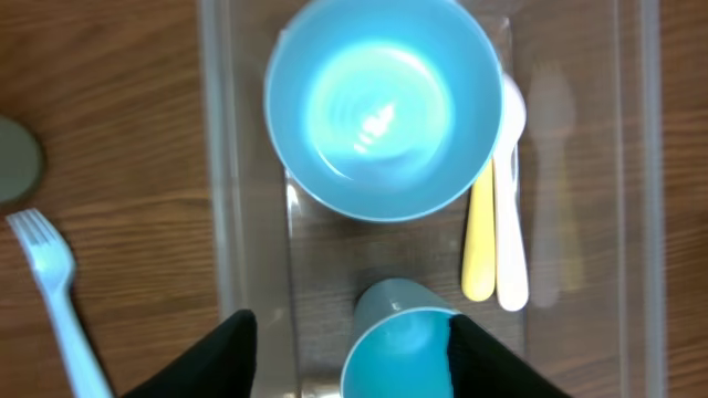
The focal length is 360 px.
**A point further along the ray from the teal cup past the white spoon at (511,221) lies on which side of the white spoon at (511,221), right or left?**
right

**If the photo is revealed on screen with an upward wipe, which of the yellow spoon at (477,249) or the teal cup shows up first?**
the teal cup

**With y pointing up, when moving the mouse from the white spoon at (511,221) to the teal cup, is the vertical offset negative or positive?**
negative

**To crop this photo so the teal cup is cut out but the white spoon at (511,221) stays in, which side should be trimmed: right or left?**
left

